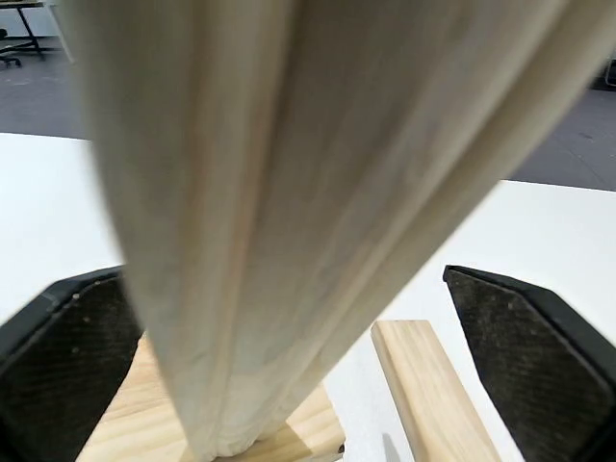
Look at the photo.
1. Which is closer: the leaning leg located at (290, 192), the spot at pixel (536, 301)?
the leaning leg located at (290, 192)
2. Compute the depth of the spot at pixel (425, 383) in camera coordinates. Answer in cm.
Looks like 18.1 cm.
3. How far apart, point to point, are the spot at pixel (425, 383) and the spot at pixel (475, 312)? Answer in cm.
Somewhere around 11.9 cm.
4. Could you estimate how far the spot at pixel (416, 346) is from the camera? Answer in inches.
I'd say 7.9 in.
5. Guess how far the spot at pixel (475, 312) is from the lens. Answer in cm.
The camera is 8.5 cm from the spot at pixel (475, 312).
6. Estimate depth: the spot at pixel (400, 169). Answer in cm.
The spot at pixel (400, 169) sits about 3.7 cm away.
